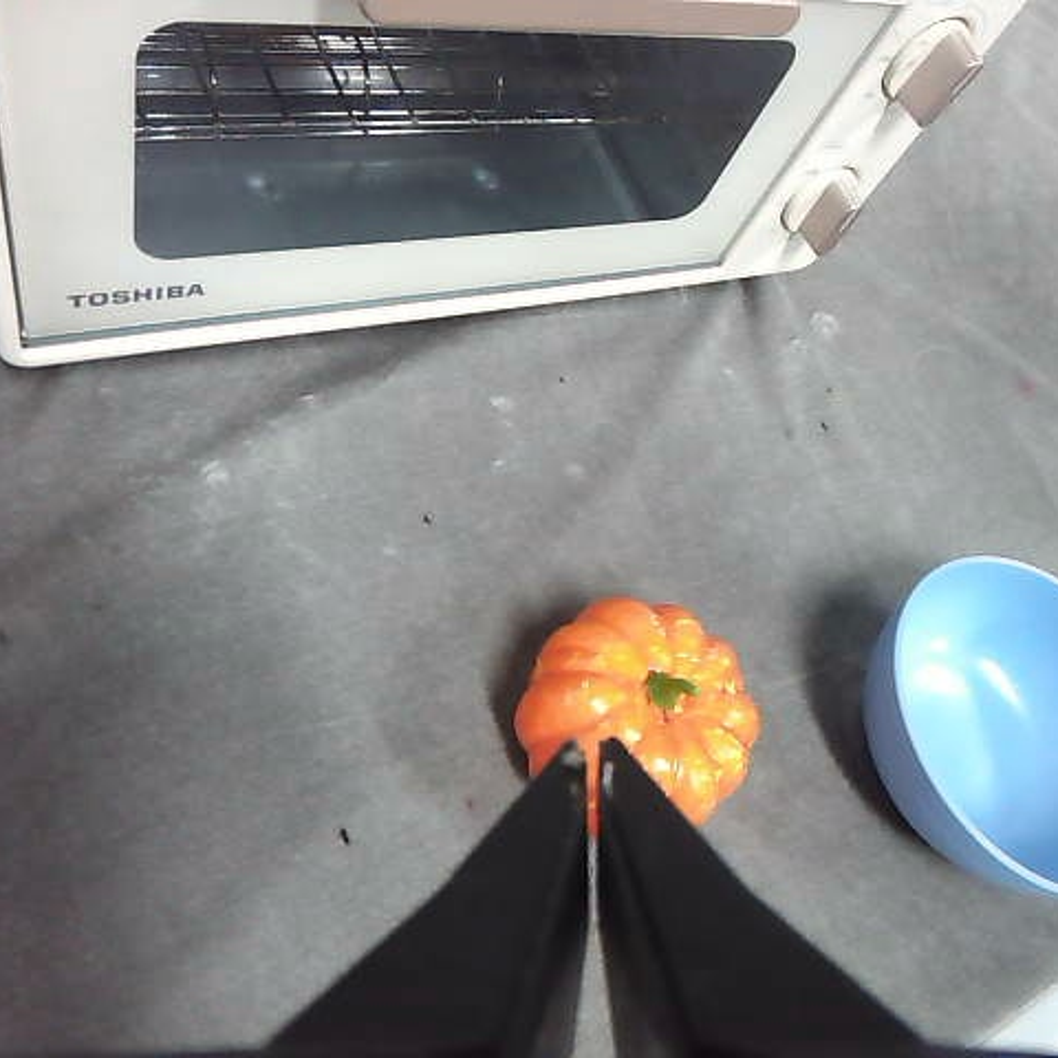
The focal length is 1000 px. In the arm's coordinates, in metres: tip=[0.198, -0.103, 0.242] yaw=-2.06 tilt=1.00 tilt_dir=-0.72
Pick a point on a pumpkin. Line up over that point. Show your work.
Pumpkin: at (638, 699)
Spot straight below the gripper: (351, 1035)
Gap right in the image ≈ 0.075 m
Gap up in the image ≈ 0.095 m
Image right, in the arm's axes = (cos(yaw), sin(yaw)) = (cos(-2.06), sin(-2.06)) = (-0.470, -0.883)
Image up, in the arm's axes = (-sin(yaw), cos(yaw)) = (0.883, -0.470)
Move = gap right × image right + gap up × image up = 0.075 × (-0.470, -0.883) + 0.095 × (0.883, -0.470) = (0.049, -0.111) m
New position = tip + move = (0.198, -0.103) + (0.049, -0.111) = (0.247, -0.214) m
Distance to move = √(0.049² + (-0.111)²) = 0.121 m
Already lined up (within 0.02 m)? 0.121 ≥ 0.02, so no
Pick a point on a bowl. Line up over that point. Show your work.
Bowl: at (1021, 721)
Spot straight below the gripper: (351, 1035)
Gap right in the image ≈ 0.276 m
Gap up in the image ≈ 0.135 m
Image right, in the arm's axes = (cos(yaw), sin(yaw)) = (cos(-2.06), sin(-2.06)) = (-0.470, -0.883)
Image up, in the arm's axes = (-sin(yaw), cos(yaw)) = (0.883, -0.470)
Move = gap right × image right + gap up × image up = 0.276 × (-0.470, -0.883) + 0.135 × (0.883, -0.470) = (-0.011, -0.307) m
New position = tip + move = (0.198, -0.103) + (-0.011, -0.307) = (0.187, -0.410) m
Distance to move = √((-0.011)² + (-0.307)²) = 0.307 m
Already lined up (within 0.02 m)? 0.307 ≥ 0.02, so no
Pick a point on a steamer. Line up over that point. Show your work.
Steamer: at (402, 157)
Spot straight below the gripper: (351, 1035)
Gap right in the image ≈ -0.028 m (measured parallel to the ground, though from here the point appears right of the landing spot)
Gap up in the image ≈ 0.342 m
Image right, in the arm's axes = (cos(yaw), sin(yaw)) = (cos(-2.06), sin(-2.06)) = (-0.470, -0.883)
Image up, in the arm's axes = (-sin(yaw), cos(yaw)) = (0.883, -0.470)
Move = gap right × image right + gap up × image up = -0.028 × (-0.470, -0.883) + 0.342 × (0.883, -0.470) = (0.315, -0.136) m
New position = tip + move = (0.198, -0.103) + (0.315, -0.136) = (0.513, -0.239) m
Distance to move = √(0.315² + (-0.136)²) = 0.343 m
Already lined up (within 0.02 m)? 0.343 ≥ 0.02, so no
